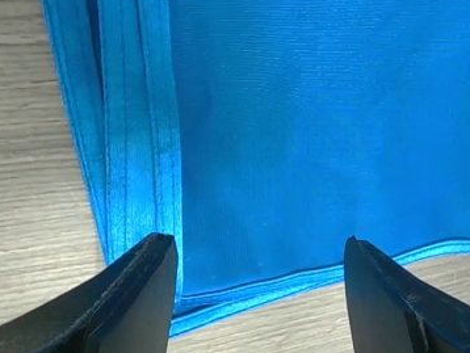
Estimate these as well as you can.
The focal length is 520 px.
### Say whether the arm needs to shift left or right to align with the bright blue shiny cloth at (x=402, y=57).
Right for the bright blue shiny cloth at (x=402, y=57).

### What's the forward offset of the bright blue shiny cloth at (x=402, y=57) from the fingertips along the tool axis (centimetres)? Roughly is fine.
About 7 cm.

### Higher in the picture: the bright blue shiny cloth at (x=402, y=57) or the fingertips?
In the picture, the bright blue shiny cloth at (x=402, y=57) appears higher than the fingertips.

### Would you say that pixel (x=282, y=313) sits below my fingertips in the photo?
Yes.

